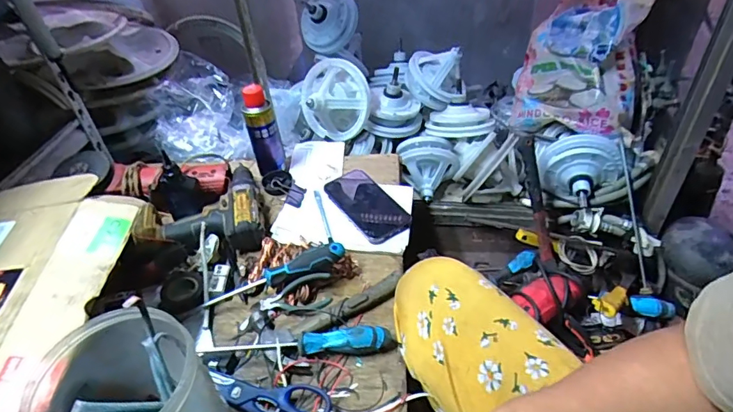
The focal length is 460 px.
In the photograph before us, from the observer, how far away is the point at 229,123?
1.006m

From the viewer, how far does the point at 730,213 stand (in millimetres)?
1208

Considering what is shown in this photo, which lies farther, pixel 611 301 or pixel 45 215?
pixel 611 301

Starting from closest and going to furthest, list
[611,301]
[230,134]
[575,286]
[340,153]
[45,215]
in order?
[45,215] → [611,301] → [575,286] → [340,153] → [230,134]

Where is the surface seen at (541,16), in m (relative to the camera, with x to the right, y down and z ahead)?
(0.491, -0.530, 1.301)

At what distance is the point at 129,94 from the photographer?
3.271ft

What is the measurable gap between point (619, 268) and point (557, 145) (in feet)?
0.821

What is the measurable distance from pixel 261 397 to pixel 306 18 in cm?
83.4

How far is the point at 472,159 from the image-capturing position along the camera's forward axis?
91.3cm

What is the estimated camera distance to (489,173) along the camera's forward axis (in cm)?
91.1

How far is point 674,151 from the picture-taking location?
2.614ft

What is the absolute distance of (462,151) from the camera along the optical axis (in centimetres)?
95.8

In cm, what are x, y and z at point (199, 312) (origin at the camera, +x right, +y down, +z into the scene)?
(-22.8, 14.5, 63.1)

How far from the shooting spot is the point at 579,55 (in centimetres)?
86.8

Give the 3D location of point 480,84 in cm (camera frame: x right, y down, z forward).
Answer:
(28.6, -30.7, 116.9)

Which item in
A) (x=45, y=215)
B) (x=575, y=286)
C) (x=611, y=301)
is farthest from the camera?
(x=575, y=286)

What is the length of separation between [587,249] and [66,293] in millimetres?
807

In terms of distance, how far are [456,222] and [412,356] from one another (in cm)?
45.9

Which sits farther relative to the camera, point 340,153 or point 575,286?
point 340,153

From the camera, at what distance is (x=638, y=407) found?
344mm

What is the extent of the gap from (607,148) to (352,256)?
512 millimetres

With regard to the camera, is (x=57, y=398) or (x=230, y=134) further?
(x=230, y=134)

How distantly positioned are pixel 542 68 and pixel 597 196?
0.284 meters
